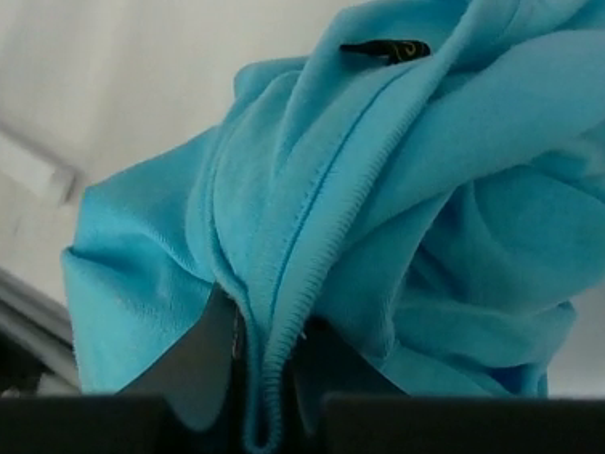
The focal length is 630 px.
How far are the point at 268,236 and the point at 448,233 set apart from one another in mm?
68

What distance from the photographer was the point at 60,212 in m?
0.53

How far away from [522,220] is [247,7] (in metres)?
0.34

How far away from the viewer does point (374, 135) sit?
0.11m

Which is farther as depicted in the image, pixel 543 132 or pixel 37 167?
pixel 37 167

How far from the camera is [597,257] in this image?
0.17 metres

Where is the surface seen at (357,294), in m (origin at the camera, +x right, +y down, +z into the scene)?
(0.010, 0.012, 0.113)

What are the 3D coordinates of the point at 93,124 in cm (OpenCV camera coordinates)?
(-17.7, -8.7, 52.0)

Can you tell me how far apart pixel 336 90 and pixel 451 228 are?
5.0cm

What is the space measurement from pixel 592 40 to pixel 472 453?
13.4 cm

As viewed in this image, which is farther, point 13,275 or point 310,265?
point 13,275

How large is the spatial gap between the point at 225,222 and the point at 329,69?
0.132ft

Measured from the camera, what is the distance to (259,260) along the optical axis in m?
0.10

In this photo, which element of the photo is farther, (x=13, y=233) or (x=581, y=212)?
(x=13, y=233)

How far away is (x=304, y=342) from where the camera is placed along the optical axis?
0.10 metres

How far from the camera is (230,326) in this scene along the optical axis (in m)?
0.10

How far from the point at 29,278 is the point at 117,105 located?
17.7 cm

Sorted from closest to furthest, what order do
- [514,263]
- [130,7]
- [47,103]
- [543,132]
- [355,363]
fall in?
[355,363]
[543,132]
[514,263]
[130,7]
[47,103]

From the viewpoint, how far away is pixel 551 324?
0.559ft

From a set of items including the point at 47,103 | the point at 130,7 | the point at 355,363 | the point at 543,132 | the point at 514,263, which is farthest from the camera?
the point at 47,103

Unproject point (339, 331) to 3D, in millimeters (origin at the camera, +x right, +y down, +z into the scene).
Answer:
(6, 18, 112)

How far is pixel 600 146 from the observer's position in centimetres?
15.7

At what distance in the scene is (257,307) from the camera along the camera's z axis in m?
0.10
